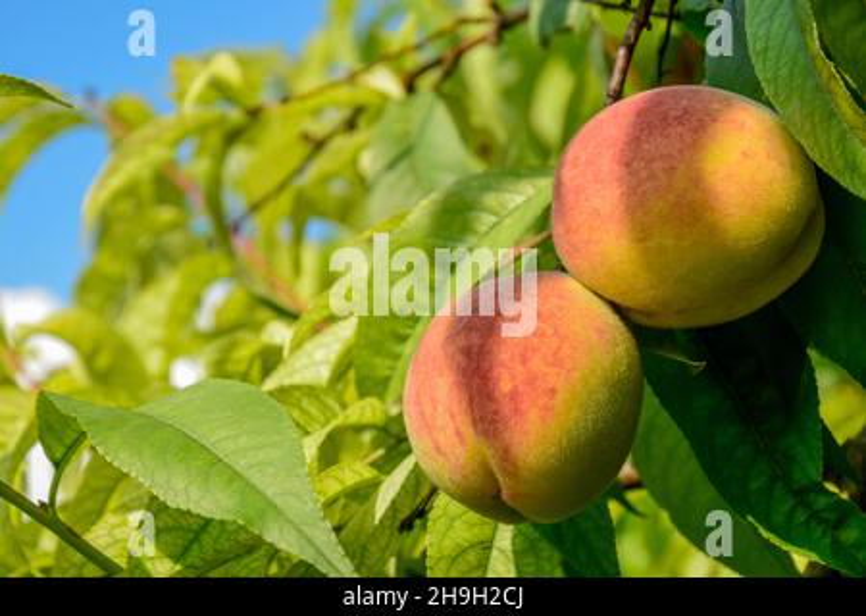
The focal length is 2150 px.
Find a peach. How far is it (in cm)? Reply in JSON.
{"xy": [686, 206], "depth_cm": 54.7}
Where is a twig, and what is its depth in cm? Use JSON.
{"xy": [382, 60], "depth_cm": 94.8}
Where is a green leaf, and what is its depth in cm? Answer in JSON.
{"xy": [220, 462], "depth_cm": 52.9}
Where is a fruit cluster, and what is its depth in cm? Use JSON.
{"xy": [636, 253], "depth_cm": 55.1}
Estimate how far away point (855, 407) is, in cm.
90.4
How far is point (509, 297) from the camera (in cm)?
56.6
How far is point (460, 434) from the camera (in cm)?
56.0
